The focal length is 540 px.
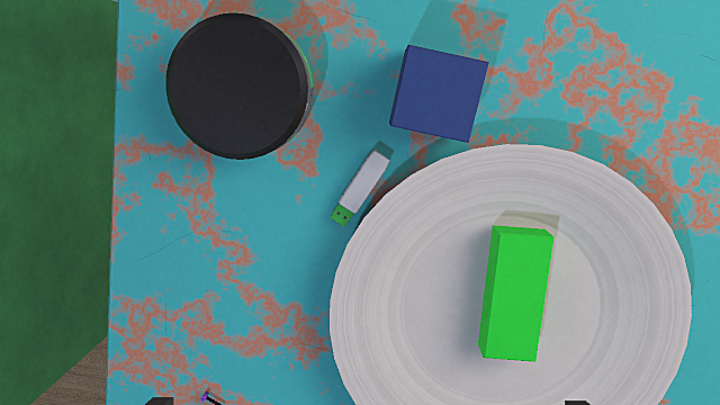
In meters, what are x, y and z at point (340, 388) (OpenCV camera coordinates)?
(-0.014, 0.135, 0.390)

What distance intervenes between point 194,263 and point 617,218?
282 mm

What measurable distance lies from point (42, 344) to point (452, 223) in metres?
0.854

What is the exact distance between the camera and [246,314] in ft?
1.250

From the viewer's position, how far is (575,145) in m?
0.349

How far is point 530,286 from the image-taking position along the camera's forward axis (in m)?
0.342

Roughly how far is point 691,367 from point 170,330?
1.206ft

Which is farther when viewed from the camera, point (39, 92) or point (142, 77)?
point (39, 92)

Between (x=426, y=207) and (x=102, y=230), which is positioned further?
(x=102, y=230)

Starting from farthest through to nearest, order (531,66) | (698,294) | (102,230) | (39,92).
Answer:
1. (102,230)
2. (39,92)
3. (698,294)
4. (531,66)

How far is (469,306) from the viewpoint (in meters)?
0.369

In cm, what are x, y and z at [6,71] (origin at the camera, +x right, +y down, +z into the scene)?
(-48.8, -18.1, 74.4)

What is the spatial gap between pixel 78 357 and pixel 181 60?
939 mm

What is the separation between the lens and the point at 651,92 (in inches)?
13.40

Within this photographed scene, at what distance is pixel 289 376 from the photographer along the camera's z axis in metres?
0.390

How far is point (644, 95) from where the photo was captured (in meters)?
0.341

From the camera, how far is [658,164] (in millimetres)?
349

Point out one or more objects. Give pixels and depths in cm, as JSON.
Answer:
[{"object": "block", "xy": [438, 93], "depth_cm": 30.1}, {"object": "USB stick", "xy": [360, 187], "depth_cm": 34.9}, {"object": "can", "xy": [239, 86], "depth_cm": 31.5}, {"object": "bolt", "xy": [210, 399], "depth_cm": 39.1}, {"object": "plate", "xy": [440, 280], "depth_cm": 36.6}]
